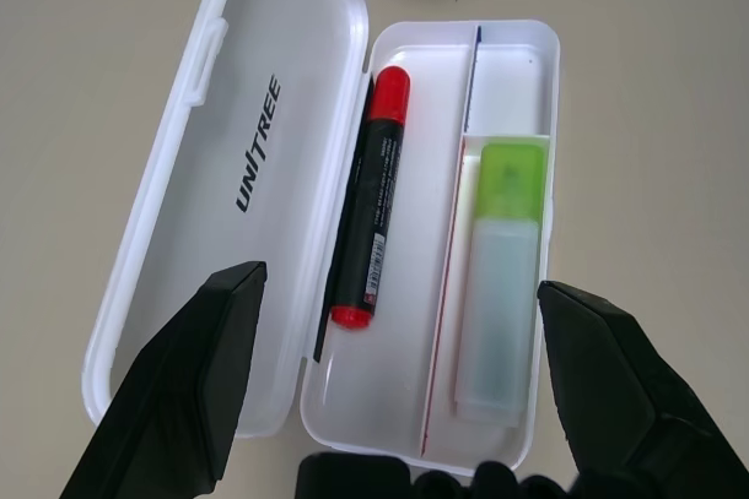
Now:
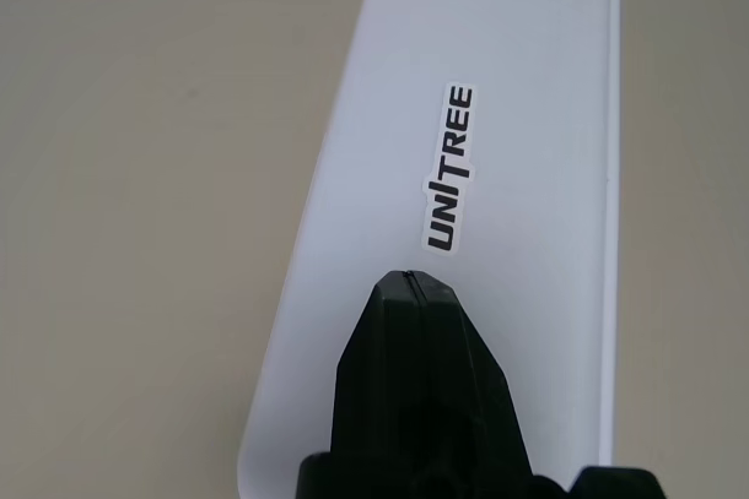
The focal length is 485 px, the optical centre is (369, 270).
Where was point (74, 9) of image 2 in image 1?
[130, 39]
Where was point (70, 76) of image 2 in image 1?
[133, 102]
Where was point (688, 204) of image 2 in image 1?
[613, 223]
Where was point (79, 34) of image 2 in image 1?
[136, 64]
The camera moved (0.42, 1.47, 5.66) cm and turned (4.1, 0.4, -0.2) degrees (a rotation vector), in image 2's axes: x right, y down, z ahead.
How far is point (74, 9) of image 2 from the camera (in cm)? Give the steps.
Match in image 1: (130, 39)
Lens distortion: small
Corrected for the turn = (130, 39) rotated by (-4.1, -0.4, 0.2) degrees = (134, 79)
Disparity in y = 79 - 9 = 70 px
Pixels from centre = 79 - 270 = -191 px
Depth = (focal length * move down - pixels from centre * move ahead) / disparity = (485 * 1.47 - (-191) * 5.66) / 70 = (712.95 - (-1081.06)) / 70 = 1794.01 / 70 = 25.6 cm
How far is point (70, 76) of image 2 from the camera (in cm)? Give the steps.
Match in image 1: (133, 102)
Lens distortion: small
Corrected for the turn = (133, 102) rotated by (-4.1, -0.4, 0.2) degrees = (135, 139)
Disparity in x = 135 - 70 = 65 px
Pixels from centre = 135 - 369 = -234 px
Depth = (focal length * move right - pixels from centre * move ahead) / disparity = (485 * 0.42 - (-234) * 5.66) / 65 = (203.7 - (-1324.44)) / 65 = 1528.14 / 65 = 23.5 cm
